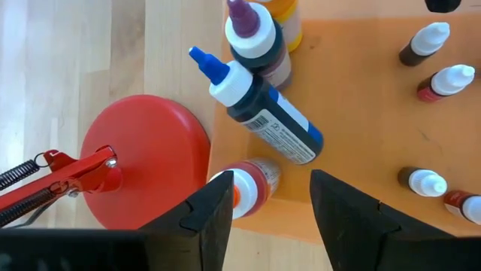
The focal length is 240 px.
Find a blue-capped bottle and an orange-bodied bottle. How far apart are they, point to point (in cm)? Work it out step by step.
Blue-capped bottle: pixel (259, 108), depth ~ 15.5 cm
Orange-bodied bottle: pixel (282, 16), depth ~ 16.1 cm
Difference in the image plane ~ 6.4 cm
Depth difference = 16.1 - 15.5 = 0.6 cm
Straight-line distance = sqrt(difference in the image plane**2 + depth difference**2) = sqrt(6.4**2 + 0.6**2) = 6.4 cm
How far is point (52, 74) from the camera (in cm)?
31.0
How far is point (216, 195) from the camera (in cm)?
7.8
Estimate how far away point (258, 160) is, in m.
0.197
